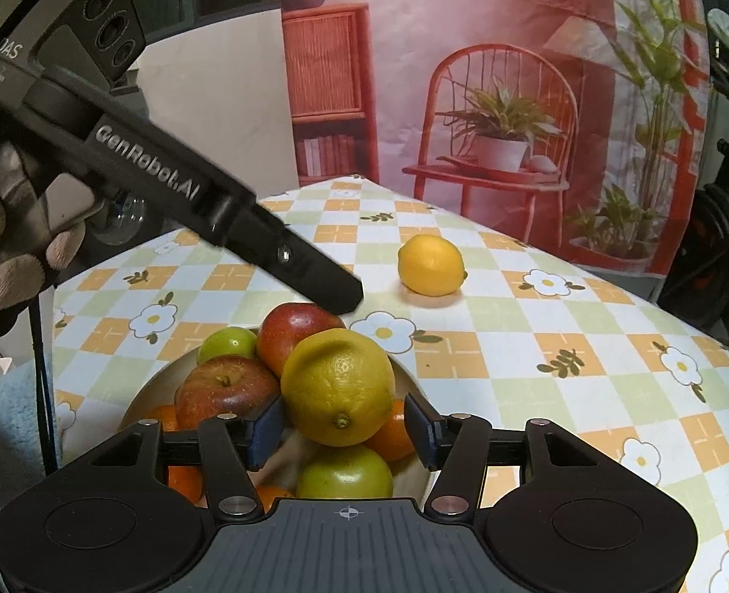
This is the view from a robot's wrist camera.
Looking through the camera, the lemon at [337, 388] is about 4.9 inches away.
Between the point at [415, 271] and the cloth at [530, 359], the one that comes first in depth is the cloth at [530, 359].
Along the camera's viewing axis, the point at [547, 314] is 12.7 inches out.
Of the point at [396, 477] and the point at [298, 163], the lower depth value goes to the point at [396, 477].
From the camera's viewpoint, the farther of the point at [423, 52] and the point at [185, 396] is the point at [423, 52].
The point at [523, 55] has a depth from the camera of 26.6 inches.
